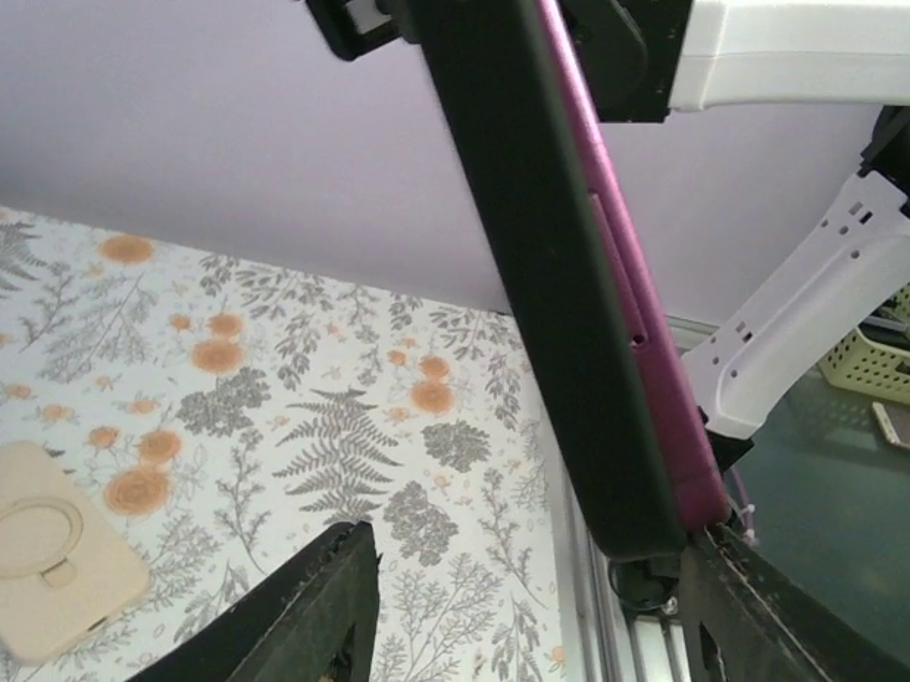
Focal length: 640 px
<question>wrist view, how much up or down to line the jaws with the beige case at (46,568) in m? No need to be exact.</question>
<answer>0.23 metres down in the tool frame.</answer>
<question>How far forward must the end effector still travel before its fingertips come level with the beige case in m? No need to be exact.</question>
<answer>Around 0.21 metres to go.</answer>
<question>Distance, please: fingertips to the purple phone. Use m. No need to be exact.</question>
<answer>approx 0.04 metres</answer>
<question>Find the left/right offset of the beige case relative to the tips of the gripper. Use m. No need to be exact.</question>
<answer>0.29 metres left.</answer>
